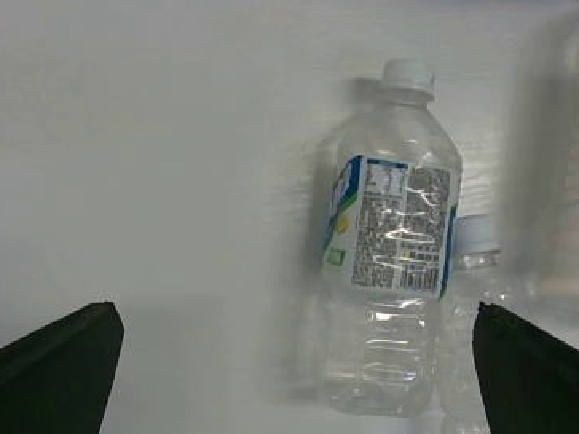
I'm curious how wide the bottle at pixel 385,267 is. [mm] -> I'd estimate 65 mm.
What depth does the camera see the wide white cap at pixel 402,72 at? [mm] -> Roughly 347 mm.
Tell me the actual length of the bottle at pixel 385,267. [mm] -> About 196 mm.
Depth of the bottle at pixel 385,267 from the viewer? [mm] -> About 325 mm from the camera.
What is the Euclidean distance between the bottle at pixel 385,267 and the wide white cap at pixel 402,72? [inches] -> roughly 4.3 in
